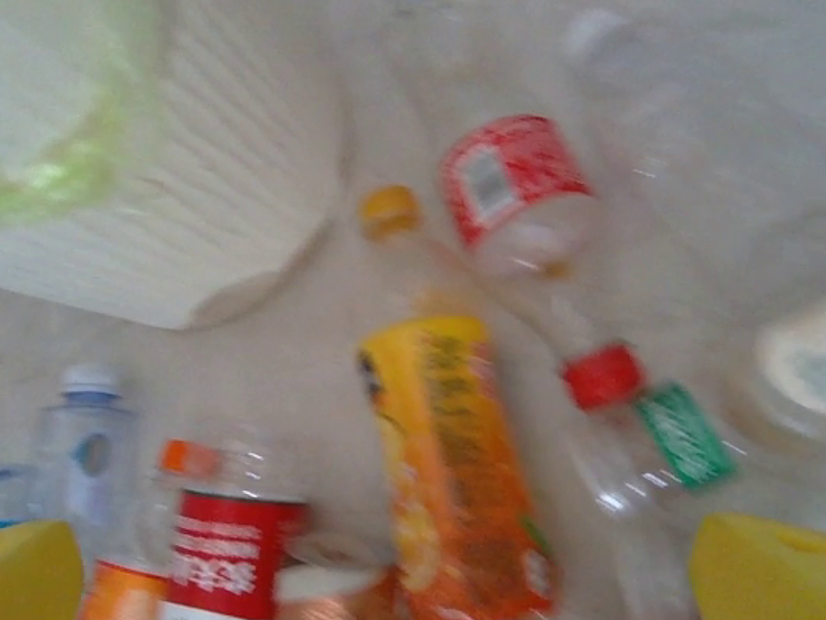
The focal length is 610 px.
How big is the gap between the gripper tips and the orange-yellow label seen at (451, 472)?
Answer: about 15.2cm
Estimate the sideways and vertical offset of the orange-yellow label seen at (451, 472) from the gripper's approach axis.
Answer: right by 2.9cm, then down by 8.8cm
